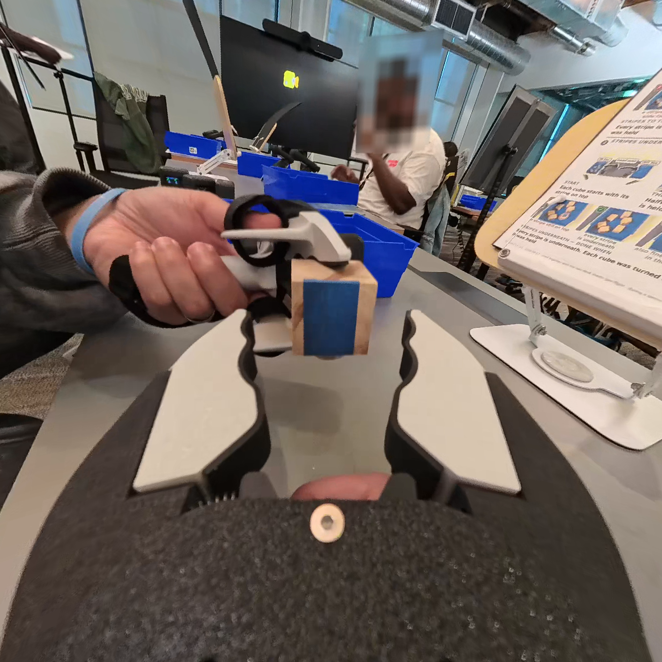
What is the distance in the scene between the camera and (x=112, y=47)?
11.064ft

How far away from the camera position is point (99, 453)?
0.211ft

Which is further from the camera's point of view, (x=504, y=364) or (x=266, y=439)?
(x=504, y=364)

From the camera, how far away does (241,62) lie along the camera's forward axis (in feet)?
9.82

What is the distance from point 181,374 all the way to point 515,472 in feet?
0.30

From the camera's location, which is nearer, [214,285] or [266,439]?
[266,439]

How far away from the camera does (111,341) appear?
0.29m

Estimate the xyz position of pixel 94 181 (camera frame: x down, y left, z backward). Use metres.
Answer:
(-0.119, 0.188, -0.221)

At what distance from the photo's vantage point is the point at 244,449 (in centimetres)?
6.7

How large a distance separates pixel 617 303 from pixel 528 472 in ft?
0.97

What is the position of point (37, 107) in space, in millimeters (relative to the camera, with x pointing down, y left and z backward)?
(-2674, 3516, -3322)

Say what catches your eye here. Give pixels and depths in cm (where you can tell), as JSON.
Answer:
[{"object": "cube", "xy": [333, 315], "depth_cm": 13.1}, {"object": "white stand", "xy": [573, 394], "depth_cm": 34.4}, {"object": "table", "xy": [448, 322]}, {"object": "blue bin", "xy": [379, 243], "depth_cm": 41.9}]

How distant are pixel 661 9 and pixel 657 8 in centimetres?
5.5

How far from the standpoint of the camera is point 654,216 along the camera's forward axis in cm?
27.0

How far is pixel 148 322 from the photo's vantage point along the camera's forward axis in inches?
7.64

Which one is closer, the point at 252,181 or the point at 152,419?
the point at 152,419

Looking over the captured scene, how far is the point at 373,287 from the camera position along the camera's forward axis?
0.416 feet

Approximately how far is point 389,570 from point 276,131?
4317mm
